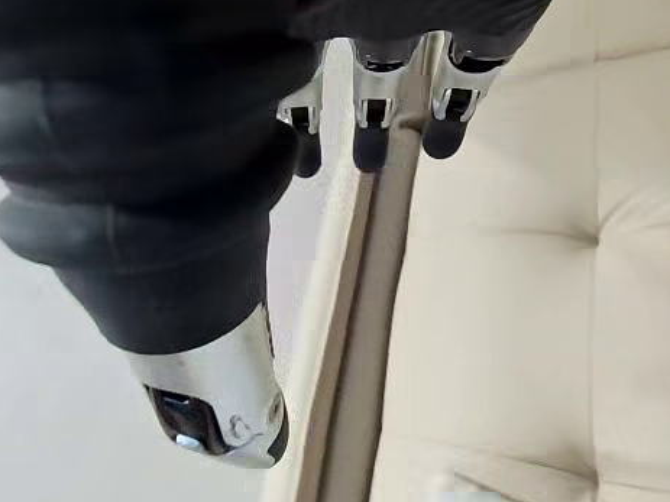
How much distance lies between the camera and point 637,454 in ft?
1.058

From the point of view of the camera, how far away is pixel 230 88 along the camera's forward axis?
52 mm

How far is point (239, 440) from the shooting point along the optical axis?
0.281 ft

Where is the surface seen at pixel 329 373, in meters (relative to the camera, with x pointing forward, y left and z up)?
(0.480, 0.006, -0.136)

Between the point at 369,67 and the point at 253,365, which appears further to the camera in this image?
the point at 369,67

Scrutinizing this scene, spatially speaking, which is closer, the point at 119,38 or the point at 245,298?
the point at 119,38

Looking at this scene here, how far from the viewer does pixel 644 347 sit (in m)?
0.349

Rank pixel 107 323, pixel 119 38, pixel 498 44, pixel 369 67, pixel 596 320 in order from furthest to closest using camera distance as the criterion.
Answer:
pixel 596 320 > pixel 369 67 > pixel 498 44 > pixel 107 323 > pixel 119 38

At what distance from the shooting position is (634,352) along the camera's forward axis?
35.1 cm

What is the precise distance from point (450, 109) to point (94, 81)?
0.439ft

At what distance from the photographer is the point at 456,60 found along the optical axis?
13.3 centimetres

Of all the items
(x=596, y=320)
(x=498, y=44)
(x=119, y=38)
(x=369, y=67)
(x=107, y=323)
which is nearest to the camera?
(x=119, y=38)

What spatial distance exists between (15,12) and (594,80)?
0.542 m

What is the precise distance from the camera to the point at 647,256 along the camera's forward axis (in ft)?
1.236

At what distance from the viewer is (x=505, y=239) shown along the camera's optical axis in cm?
44.2

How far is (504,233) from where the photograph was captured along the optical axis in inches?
17.55

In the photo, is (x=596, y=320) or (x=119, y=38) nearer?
(x=119, y=38)

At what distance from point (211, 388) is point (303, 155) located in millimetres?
101

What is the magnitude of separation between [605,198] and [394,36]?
1.328 feet

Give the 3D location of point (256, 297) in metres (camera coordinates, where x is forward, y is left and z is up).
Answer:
(0.073, 0.013, -0.008)

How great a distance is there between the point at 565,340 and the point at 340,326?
221mm

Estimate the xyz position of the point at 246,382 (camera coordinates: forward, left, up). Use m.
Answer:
(0.081, 0.017, -0.025)

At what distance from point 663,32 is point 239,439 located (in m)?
0.568
